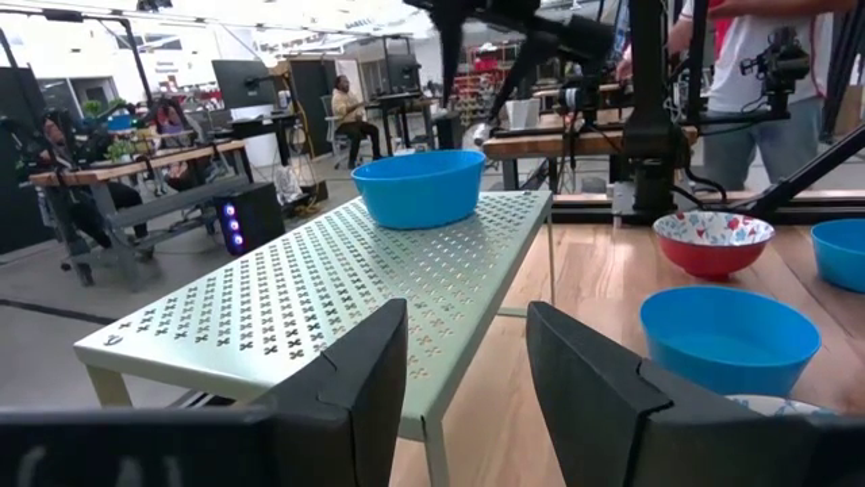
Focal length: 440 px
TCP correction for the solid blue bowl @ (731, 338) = right: 24.8cm, down: 14.8cm
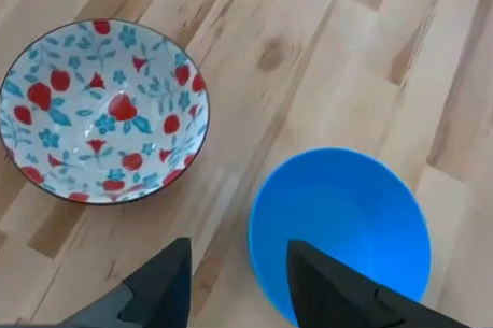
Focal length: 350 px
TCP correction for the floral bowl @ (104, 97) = left: 8.9cm, up: 3.7cm
